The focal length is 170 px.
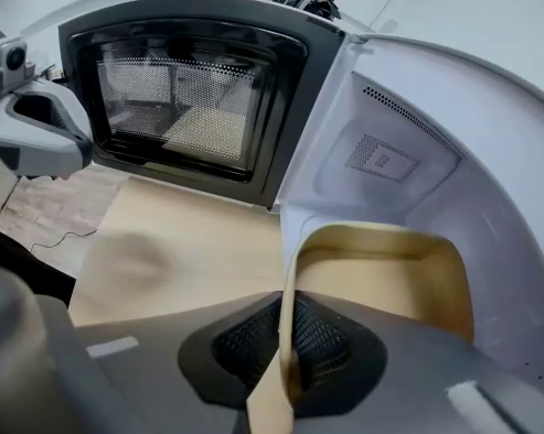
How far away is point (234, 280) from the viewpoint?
0.207 metres

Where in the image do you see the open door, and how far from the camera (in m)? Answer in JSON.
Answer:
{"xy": [187, 97], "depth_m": 0.152}

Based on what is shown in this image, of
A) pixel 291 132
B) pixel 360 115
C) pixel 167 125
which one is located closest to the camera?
pixel 360 115

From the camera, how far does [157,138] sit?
196 mm

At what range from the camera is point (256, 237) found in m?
0.245

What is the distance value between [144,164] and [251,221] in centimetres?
19.0

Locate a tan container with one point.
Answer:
[393,279]

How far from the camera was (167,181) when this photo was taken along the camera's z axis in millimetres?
239

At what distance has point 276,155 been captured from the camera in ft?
0.612

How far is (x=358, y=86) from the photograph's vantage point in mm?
103

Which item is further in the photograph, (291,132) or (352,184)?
(352,184)

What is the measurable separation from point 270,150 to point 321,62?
4.09 inches

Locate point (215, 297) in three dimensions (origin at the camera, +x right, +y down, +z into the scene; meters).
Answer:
(-0.070, 0.099, 0.190)

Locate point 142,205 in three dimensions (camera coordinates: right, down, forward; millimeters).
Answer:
(-199, -16, 225)

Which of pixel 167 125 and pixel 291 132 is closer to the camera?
pixel 291 132

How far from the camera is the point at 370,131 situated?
0.540 ft

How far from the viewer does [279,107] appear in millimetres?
142

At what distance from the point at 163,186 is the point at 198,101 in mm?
152

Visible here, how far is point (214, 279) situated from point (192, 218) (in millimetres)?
94
